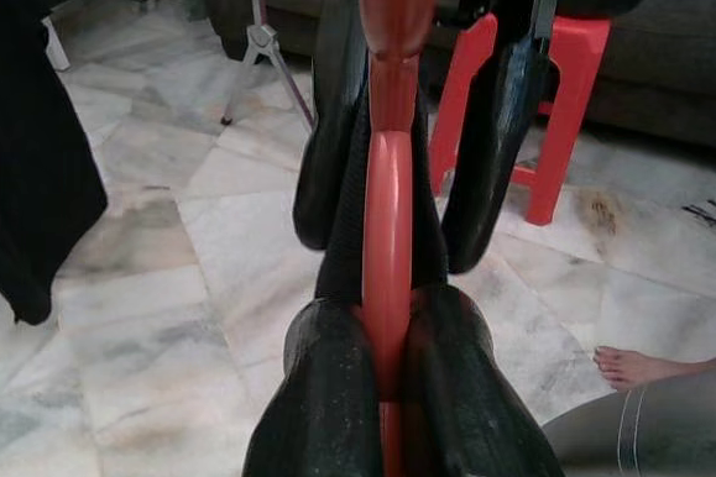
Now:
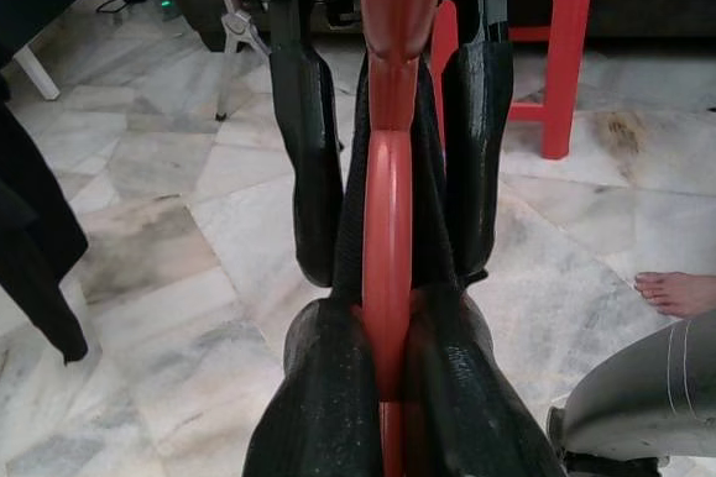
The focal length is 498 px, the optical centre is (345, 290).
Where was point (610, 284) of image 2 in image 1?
[570, 352]
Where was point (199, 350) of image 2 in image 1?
[159, 344]
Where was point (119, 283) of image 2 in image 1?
[91, 262]
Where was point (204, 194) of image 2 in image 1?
[195, 192]
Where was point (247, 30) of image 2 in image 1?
[270, 44]
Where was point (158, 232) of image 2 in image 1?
[141, 220]
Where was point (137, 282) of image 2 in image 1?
[109, 265]
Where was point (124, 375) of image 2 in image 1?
[76, 355]
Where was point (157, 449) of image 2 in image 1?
[95, 437]
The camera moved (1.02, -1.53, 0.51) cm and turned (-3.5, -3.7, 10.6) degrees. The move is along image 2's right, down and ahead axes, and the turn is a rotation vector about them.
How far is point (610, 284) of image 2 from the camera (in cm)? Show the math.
Match in image 1: (570, 352)
Lens distortion: small
With the camera's turn undone = (570, 352) rotated by (3.5, 3.7, -10.6) degrees = (614, 276)
Disparity in y = 276 - 284 = -8 px, too small to triangulate
Depth ≈ 92.9 cm
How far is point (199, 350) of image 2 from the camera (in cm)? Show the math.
Match in image 1: (159, 344)
Lens distortion: small
With the camera's turn undone = (159, 344) rotated by (3.5, 3.7, -10.6) degrees = (206, 342)
Disparity in y = 342 - 350 = -8 px, too small to triangulate
Depth ≈ 97.9 cm
